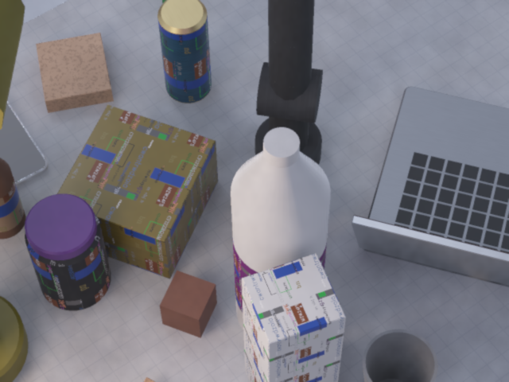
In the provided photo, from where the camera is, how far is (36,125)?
4.685ft

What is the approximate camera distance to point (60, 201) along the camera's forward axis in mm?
1231

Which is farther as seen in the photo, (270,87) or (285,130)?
(270,87)

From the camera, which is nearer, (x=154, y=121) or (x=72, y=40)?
(x=154, y=121)

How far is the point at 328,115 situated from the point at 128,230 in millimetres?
296

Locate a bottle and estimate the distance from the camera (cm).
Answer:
(277, 209), 107.1 cm

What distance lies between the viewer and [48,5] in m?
2.406

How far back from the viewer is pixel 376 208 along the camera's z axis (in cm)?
135.3

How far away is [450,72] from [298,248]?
0.442 meters

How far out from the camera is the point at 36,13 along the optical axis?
7.865 feet

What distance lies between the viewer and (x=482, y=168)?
1.378 meters

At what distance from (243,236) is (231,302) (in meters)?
0.208

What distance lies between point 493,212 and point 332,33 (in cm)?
30.2

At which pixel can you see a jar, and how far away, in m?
[67, 251], 1.203 m

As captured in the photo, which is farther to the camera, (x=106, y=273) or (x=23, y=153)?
(x=23, y=153)

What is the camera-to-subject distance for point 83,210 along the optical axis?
122.6 cm

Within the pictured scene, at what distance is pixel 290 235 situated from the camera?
1.085m

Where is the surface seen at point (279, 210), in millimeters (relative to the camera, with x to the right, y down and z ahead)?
(21, 17, 1071)

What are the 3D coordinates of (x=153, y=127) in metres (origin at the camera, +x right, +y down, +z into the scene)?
(-0.106, -0.067, 1.326)
